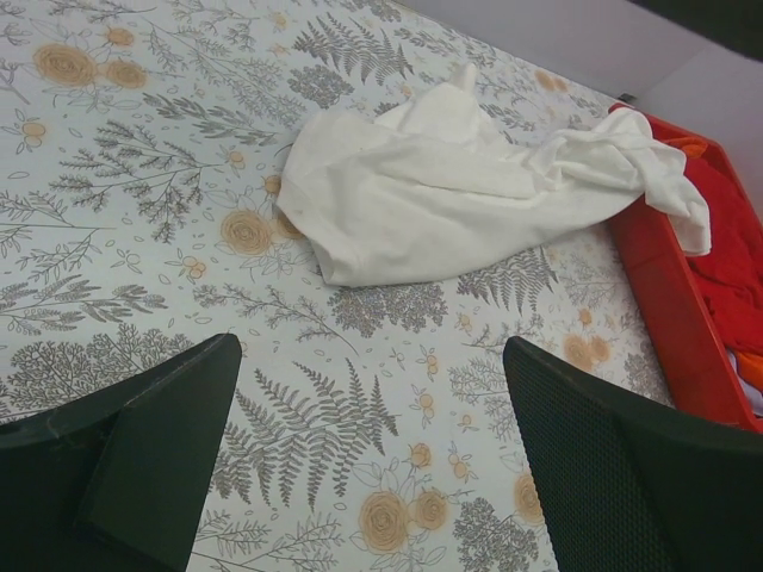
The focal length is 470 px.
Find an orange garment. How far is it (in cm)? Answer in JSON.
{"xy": [748, 362], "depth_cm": 55.7}
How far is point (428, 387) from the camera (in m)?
0.393
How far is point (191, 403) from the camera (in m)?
0.113
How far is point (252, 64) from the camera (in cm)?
43.8
